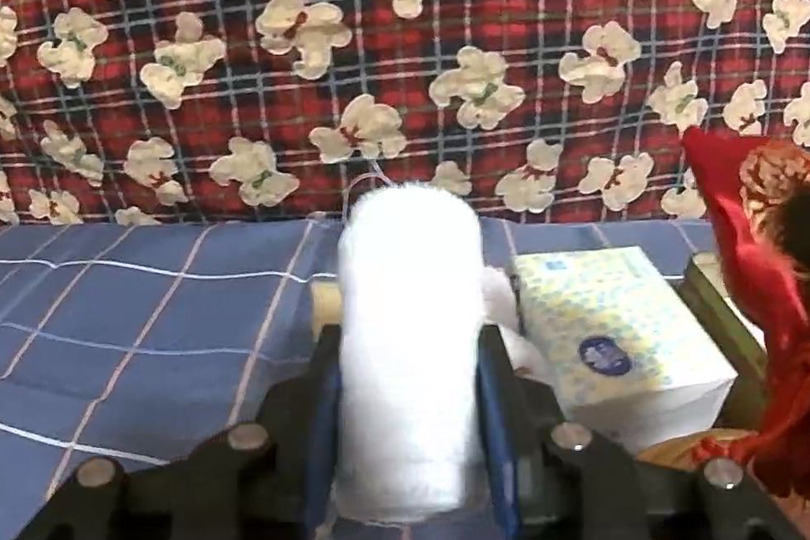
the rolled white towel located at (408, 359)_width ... 1 in.
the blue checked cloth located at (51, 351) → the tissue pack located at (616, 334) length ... 14 in.
